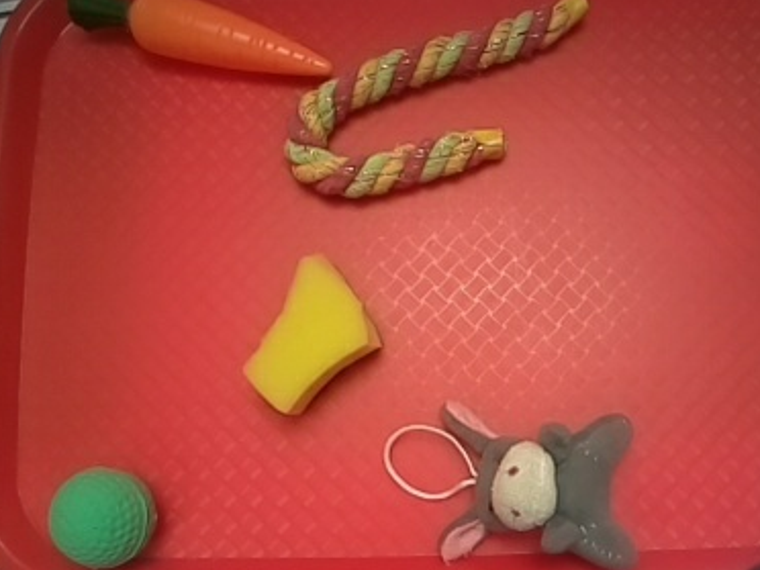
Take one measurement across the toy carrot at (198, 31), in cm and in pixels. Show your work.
Actual size ≈ 3.2 cm
Edges: (191, 60), (207, 3)
Size in pixels = √((207 − 191)² + (60 − 3)²) = 59 px
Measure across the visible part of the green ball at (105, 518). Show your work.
Actual size ≈ 4.6 cm
Edges: (50, 518), (156, 518)
Size in pixels = 156 − 50 = 106 px
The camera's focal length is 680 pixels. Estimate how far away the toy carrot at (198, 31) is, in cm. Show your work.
Depth = focal length × actual size / size in pixels = 680 × 3.2 / 59 = 36.9 cm
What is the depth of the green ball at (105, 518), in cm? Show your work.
Depth = focal length × actual size / size in pixels = 680 × 4.6 / 106 = 29.5 cm
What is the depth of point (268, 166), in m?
0.355
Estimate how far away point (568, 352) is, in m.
0.347
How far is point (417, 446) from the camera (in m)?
0.341
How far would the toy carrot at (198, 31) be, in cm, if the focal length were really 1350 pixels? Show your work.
Depth = focal length × actual size / size in pixels = 1350 × 3.2 / 59 = 73.2 cm
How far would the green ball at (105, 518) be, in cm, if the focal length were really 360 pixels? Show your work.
Depth = focal length × actual size / size in pixels = 360 × 4.6 / 106 = 15.6 cm
